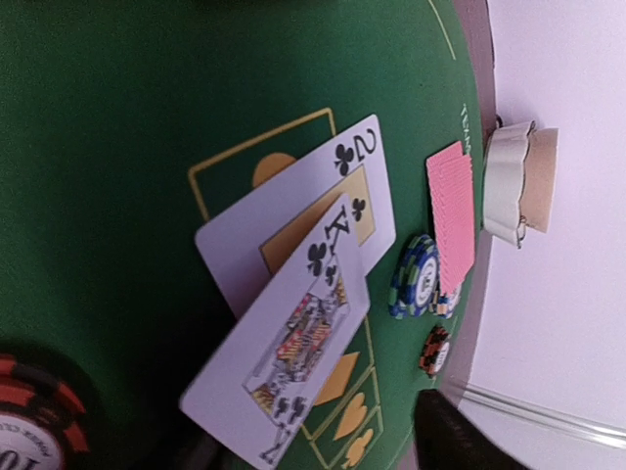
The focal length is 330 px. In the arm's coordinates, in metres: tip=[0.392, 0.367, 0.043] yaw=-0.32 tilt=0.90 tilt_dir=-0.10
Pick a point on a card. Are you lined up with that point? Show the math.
Card: at (255, 392)
Where the gripper would land if lowered vertically: (277, 385)
Gap right in the image ~ -0.010 m
Gap up in the image ~ 0.004 m
Image right, in the arm's axes = (cos(yaw), sin(yaw)) = (cos(-0.32), sin(-0.32)) = (0.949, -0.315)
Image up, in the arm's axes = (-sin(yaw), cos(yaw)) = (0.315, 0.949)
Move = gap right * image right + gap up * image up = -0.010 * (0.949, -0.315) + 0.004 * (0.315, 0.949) = (-0.008, 0.007) m
New position = tip + move = (0.392, 0.367) + (-0.008, 0.007) = (0.384, 0.374) m
Distance to move = sqrt((-0.008)**2 + 0.007**2) = 0.011 m
Lined up (within 0.02 m)? 0.011 < 0.02, so yes
